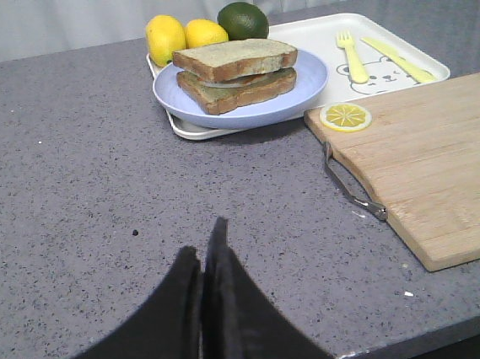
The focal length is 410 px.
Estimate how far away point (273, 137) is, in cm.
48.9
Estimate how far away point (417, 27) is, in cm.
69.1
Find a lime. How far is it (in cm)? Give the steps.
Location: (243, 18)
Endpoints: (218, 22), (266, 18)
Size in pixels = √((266 - 218)² + (22 - 18)²) = 48 px
Real size ≈ 7.5 cm
Depth = focal length × real size / size in pixels = 410 × 7.5 / 48 = 64.1 cm
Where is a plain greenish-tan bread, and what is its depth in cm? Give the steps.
Location: (234, 58)
Endpoints: (183, 69), (297, 50)
Size in pixels = √((297 - 183)² + (69 - 50)²) = 116 px
Real size ≈ 14.3 cm
Depth = focal length × real size / size in pixels = 410 × 14.3 / 116 = 50.5 cm
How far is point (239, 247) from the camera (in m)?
0.370
